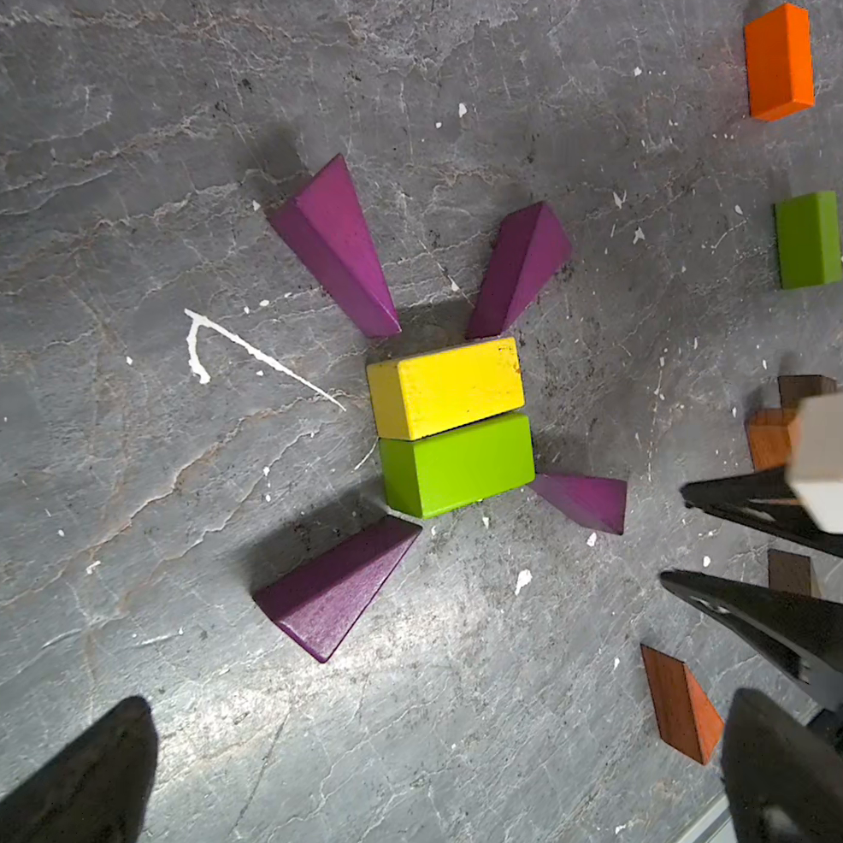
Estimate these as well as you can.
Robot, how far forward along the approach axis is the yellow brick from your fingertips, in m? Roughly is fine.
=> 0.14 metres
Would you say the green block at (450, 468) is less than 0.3 metres from the gripper's fingertips? (Y/N)
=> Y
